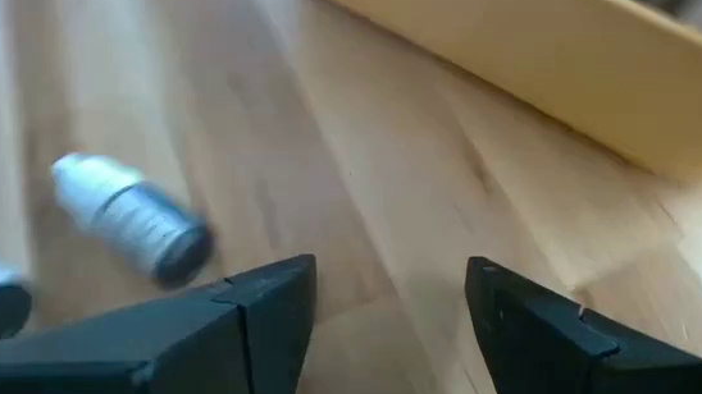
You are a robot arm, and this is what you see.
**Depth estimate for point 354,182, please.**
about 5.1 inches

**Could you estimate how far point 447,284 is from the camera?**
about 4.5 inches

**Is the camera more than 2.7 inches away from point 288,211? Return a boolean.**
true

**camera to point 423,335 distance pls**
about 4.3 inches

**How far from point 500,183 is point 423,335?**
about 2.1 inches

**Give me the depth of point 693,41.**
about 3.4 inches

